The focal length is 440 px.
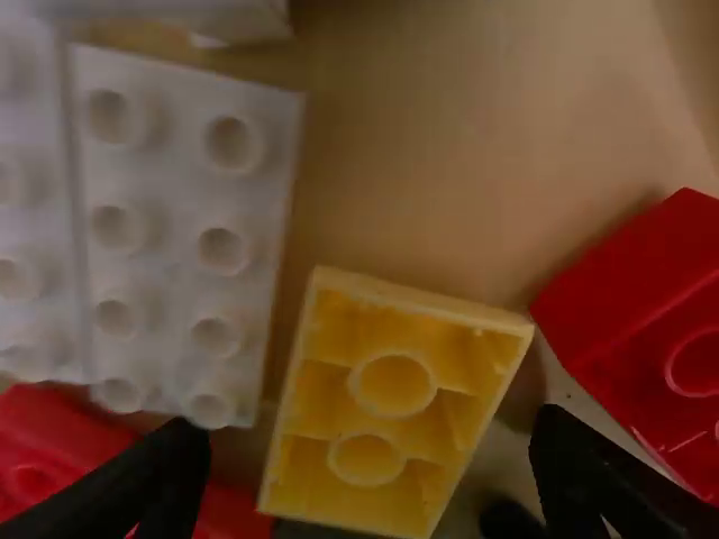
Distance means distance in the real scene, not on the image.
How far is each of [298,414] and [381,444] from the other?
17mm

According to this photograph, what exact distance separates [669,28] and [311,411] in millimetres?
83

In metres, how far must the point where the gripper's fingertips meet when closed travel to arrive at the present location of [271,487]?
0.023

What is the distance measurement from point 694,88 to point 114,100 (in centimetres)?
8.7

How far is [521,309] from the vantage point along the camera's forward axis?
85mm

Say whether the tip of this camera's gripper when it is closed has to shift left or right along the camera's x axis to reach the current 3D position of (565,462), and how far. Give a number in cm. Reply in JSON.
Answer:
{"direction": "right", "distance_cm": 3.6}

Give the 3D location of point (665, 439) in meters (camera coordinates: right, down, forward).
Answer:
(0.049, 0.027, 0.071)

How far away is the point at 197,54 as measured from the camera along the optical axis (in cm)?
6.8

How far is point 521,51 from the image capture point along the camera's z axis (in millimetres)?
65

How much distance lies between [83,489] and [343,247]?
0.053m

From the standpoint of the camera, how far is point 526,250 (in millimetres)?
79

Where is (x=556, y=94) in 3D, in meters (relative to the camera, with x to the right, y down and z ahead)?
(0.029, -0.028, 0.068)

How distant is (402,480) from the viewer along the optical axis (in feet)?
0.286

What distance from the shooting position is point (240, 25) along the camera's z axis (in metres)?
0.061

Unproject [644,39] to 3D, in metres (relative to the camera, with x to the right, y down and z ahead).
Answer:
(0.041, -0.035, 0.064)

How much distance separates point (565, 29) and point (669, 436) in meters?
0.066

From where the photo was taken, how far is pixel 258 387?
8.2cm

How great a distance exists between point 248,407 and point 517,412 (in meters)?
0.057

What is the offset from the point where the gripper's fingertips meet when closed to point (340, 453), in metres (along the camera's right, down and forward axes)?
(-0.006, -0.001, -0.013)

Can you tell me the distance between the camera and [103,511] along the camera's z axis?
5.9 centimetres

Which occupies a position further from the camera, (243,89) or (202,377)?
(202,377)

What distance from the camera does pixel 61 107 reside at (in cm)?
6.2

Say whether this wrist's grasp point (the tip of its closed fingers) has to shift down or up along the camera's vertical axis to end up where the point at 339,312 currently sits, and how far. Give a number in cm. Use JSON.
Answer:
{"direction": "up", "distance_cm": 2.8}
